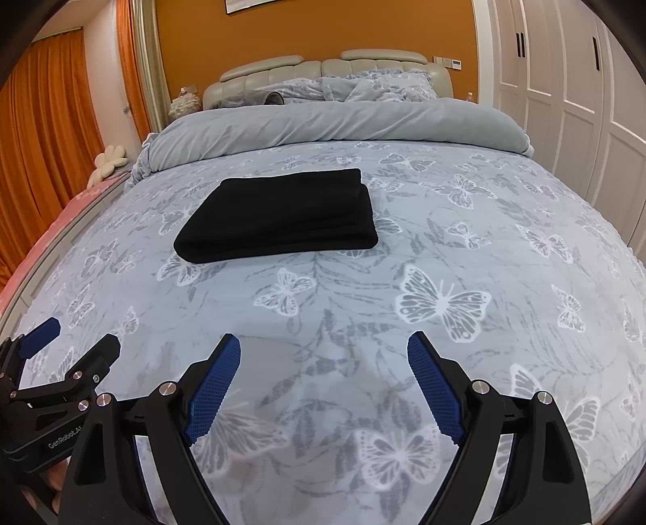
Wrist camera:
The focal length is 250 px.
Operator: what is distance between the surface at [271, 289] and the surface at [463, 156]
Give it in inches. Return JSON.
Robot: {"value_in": 27.2}
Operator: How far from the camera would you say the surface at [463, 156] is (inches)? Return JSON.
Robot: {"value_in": 24.4}
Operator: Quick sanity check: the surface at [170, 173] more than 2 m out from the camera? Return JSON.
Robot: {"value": false}
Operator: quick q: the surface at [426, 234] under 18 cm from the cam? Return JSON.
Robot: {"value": false}
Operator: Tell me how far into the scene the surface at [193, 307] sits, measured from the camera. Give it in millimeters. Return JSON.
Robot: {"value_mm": 289}
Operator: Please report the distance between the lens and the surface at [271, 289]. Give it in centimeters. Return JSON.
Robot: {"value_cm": 29.8}
